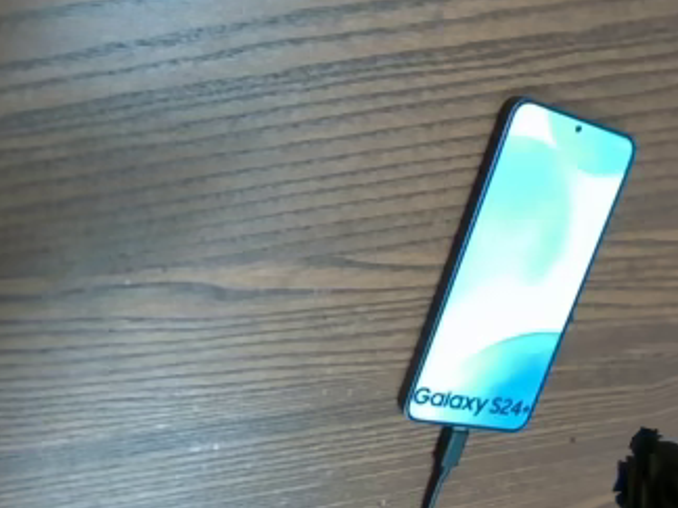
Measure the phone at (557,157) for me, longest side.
Approximately 0.155 m.
